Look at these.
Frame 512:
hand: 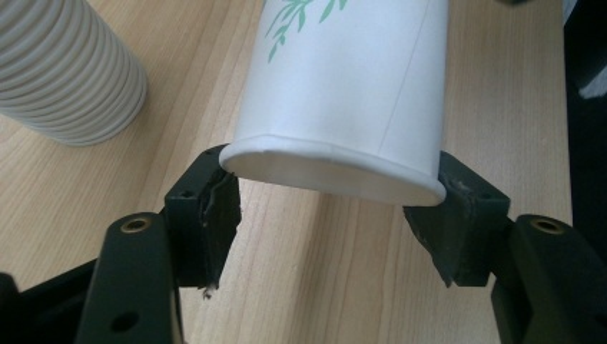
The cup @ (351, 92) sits 6.6 cm from the camera.
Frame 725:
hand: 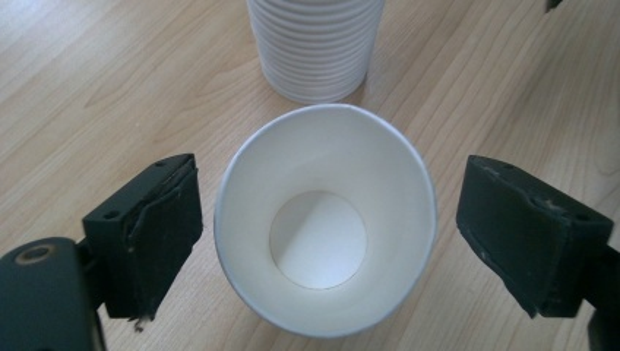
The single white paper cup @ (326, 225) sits 17.9 cm from the camera.
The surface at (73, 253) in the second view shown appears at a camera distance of 6.4 cm.
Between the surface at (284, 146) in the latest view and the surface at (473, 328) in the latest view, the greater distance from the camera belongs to the surface at (473, 328) in the latest view.
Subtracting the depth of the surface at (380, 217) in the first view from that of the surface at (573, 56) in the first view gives 3.7 cm.
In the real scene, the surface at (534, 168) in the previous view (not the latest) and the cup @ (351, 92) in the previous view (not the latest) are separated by 15.7 cm, point to point.
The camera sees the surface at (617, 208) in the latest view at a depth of 18.3 cm.
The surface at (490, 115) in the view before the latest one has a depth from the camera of 18.2 cm.
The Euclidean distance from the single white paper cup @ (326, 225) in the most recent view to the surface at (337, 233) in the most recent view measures 0.7 cm.
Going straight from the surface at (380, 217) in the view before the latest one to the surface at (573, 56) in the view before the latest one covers 17.2 cm.
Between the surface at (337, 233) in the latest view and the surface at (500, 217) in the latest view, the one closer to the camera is the surface at (500, 217) in the latest view.
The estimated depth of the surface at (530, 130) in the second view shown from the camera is 19.8 cm.
